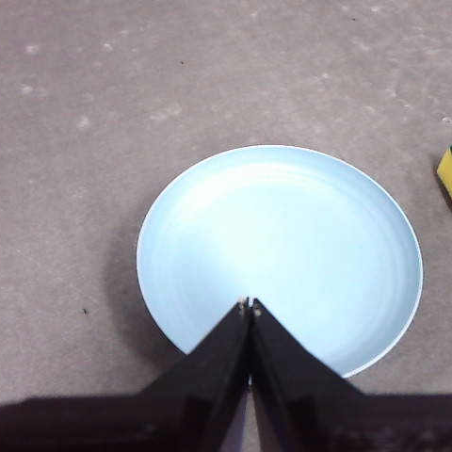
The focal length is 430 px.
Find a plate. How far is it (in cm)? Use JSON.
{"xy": [286, 226], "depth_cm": 34.3}
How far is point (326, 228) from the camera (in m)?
0.343
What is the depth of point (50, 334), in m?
0.289
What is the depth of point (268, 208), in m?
0.352
